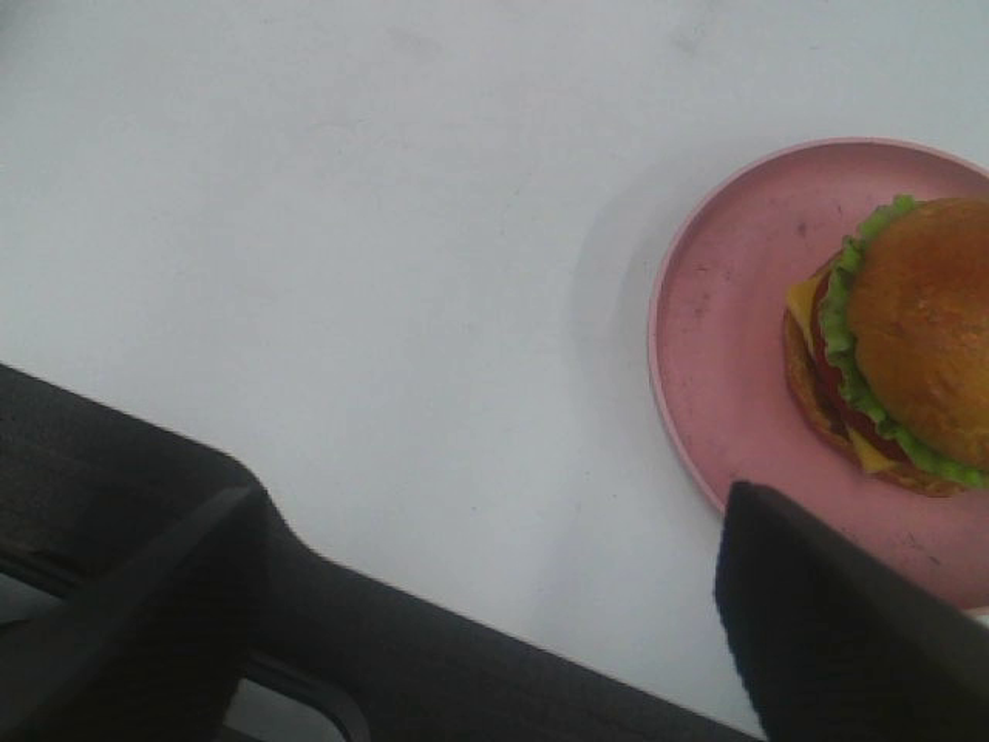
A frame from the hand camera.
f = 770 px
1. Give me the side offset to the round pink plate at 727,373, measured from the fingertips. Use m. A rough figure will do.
0.11 meters to the right
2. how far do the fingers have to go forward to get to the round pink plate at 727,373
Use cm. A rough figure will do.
22 centimeters
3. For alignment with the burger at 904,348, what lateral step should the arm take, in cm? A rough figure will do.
15 centimeters to the right
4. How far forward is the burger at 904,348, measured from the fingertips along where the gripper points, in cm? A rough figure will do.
15 centimeters
